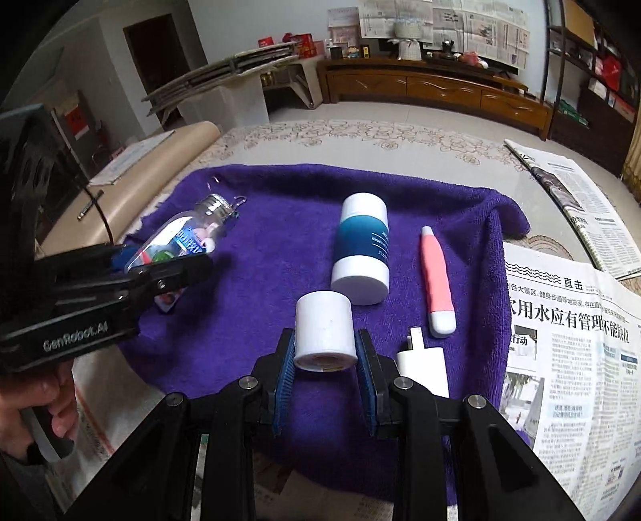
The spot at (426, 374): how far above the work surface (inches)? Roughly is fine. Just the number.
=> 1
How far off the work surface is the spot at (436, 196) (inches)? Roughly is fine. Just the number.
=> 1
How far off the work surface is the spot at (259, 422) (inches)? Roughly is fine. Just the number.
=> 3
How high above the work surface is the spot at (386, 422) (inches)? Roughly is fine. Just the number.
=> 3
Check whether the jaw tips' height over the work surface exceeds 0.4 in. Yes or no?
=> Yes
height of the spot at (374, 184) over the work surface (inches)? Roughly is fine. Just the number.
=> 1
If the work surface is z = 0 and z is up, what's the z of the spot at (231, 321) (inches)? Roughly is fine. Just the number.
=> 0
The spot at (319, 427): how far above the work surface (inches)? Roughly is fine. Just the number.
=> 0
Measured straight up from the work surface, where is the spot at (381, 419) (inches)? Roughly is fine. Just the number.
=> 3
